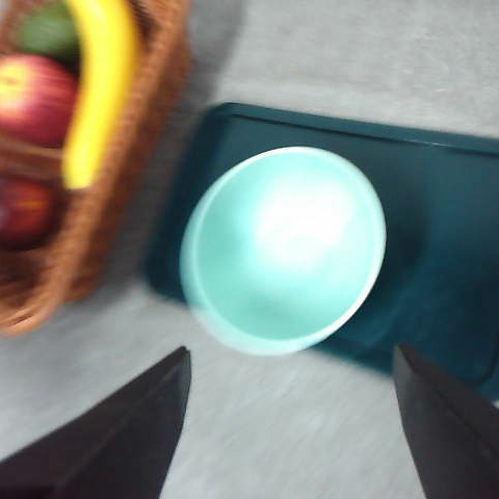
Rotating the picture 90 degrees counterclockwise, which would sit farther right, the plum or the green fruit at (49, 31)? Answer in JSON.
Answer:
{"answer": "the plum"}
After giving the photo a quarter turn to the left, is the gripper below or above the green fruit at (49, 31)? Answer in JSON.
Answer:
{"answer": "above"}
